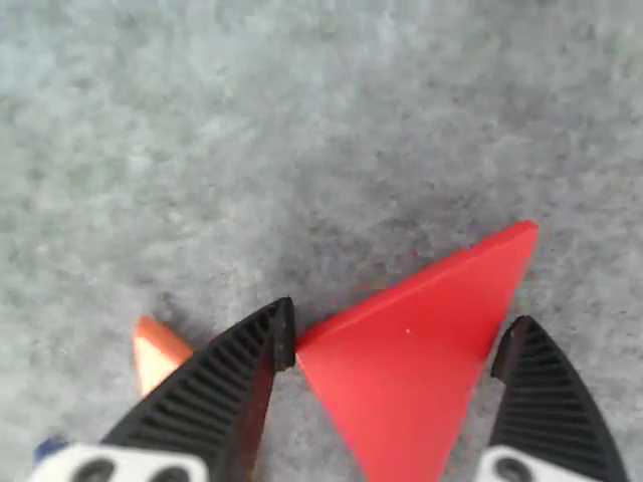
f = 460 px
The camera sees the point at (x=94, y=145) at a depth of 4.4 inches.
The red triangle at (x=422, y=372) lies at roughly 4.5 inches from the camera.
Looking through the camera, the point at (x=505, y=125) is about 4.2 inches away.
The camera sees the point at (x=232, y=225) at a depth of 4.5 inches.
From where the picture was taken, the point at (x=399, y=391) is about 4.6 inches away.
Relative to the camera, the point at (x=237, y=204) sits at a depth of 4.5 inches.
